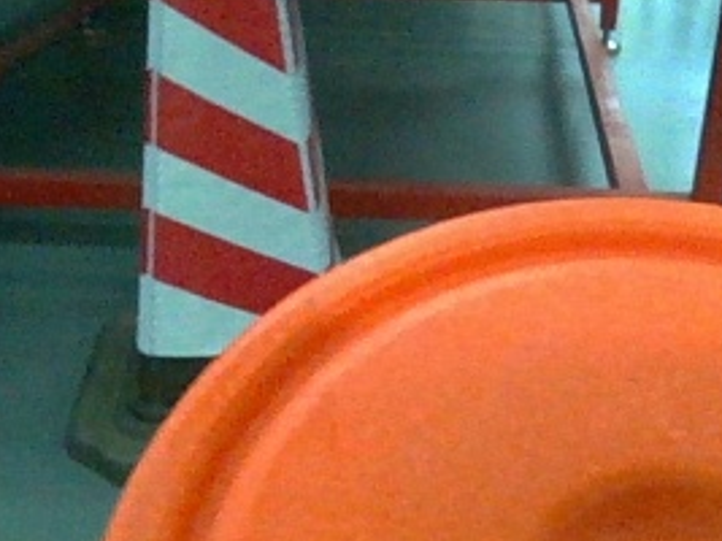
Of the surface at x=258, y=434 and the surface at x=204, y=269, which one is farther from the camera?
Answer:
The surface at x=204, y=269, it's more distant.
Is the surface at x=609, y=493 farther from the camera than the surface at x=228, y=179, or is it the other way around?
Answer:
the surface at x=228, y=179
The surface at x=171, y=131 to the surface at x=228, y=179, how far? [mm]
Answer:
Somewhere around 68 millimetres.
Could you estimate how far the surface at x=171, y=131 is from the camera? [mm]
Answer:
Depth: 1050 millimetres.
How far is the surface at x=169, y=174 from me, looking through this camera? [mm]
Answer:
Roughly 1062 millimetres.
